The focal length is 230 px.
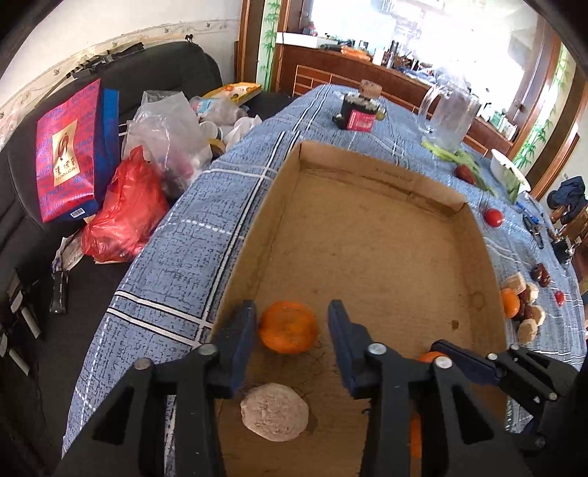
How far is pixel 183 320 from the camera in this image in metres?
0.118

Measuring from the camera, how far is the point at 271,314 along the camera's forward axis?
116 millimetres

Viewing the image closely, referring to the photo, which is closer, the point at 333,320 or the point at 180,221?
the point at 333,320

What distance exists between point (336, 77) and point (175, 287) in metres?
1.034

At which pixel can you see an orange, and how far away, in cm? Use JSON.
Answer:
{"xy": [289, 326], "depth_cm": 11.1}

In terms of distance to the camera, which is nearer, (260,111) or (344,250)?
(344,250)

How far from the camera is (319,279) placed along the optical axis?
6.11 inches

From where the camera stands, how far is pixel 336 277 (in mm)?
158

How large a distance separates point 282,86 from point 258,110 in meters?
0.319

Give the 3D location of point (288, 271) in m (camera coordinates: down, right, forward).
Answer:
(0.017, -0.003, 0.156)

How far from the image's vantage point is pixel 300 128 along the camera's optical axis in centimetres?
27.0

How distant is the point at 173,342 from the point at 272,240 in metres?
0.098

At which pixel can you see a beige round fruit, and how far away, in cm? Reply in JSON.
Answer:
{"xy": [275, 410], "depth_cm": 8.1}

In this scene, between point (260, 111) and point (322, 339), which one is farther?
point (260, 111)

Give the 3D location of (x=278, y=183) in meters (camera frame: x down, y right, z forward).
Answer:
(-0.047, -0.011, 0.164)

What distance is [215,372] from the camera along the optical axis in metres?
0.066

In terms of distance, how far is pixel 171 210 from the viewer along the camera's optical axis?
175 mm

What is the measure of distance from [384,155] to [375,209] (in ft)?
0.383

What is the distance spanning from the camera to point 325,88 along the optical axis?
1.429ft

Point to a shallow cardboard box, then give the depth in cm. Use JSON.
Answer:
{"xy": [378, 172], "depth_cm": 20.8}
